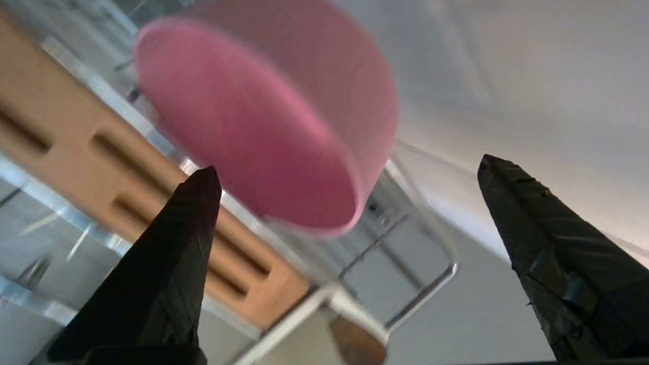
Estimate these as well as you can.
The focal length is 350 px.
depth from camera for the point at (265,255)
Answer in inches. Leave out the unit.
7.7
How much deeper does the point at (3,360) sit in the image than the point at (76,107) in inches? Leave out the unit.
24.0
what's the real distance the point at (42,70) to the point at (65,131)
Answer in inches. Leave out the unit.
1.0
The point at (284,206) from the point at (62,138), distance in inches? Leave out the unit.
4.1
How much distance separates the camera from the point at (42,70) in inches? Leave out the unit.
5.6
